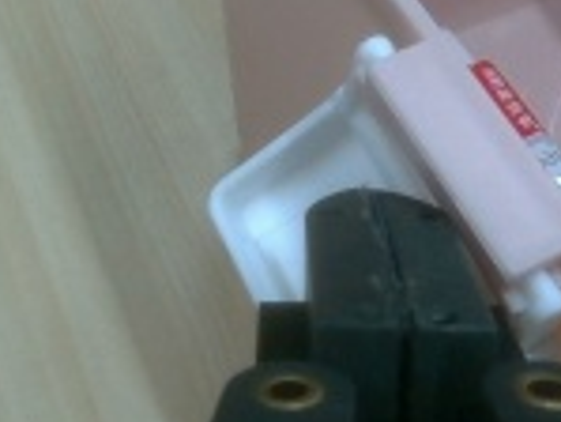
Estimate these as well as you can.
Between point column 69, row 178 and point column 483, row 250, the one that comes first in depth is point column 483, row 250.
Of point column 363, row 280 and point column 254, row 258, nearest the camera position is point column 363, row 280.
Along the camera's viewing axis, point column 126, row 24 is 0.269m out.
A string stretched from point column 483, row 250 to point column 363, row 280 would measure 0.012m.
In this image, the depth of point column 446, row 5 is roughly 0.259m.
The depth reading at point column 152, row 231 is 0.231m.
